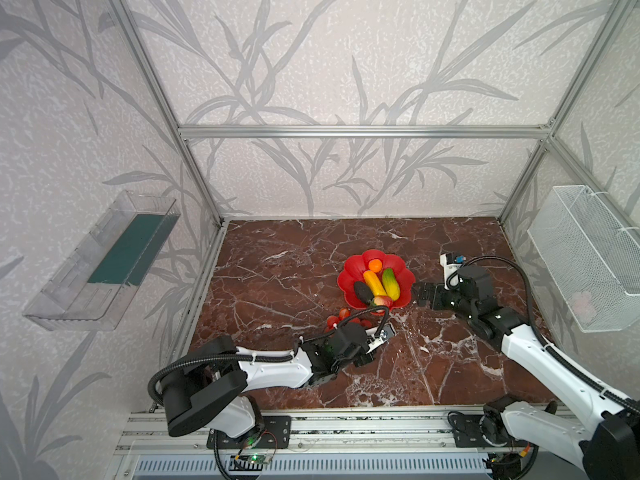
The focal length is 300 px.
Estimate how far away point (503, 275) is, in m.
1.075
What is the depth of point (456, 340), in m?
0.913
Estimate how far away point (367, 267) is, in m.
1.063
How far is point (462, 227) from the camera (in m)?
1.219
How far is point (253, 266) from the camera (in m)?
1.093
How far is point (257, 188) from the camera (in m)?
1.162
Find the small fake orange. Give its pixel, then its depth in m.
(375, 265), 1.045 m
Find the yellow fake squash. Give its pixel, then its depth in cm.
(377, 288), 98.0 cm
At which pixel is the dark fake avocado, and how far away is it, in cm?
(363, 292), 96.9 cm
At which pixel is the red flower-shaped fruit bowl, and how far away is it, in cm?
(355, 266), 106.2 cm
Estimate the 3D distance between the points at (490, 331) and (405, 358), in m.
0.354
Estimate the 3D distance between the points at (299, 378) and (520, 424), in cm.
45.5
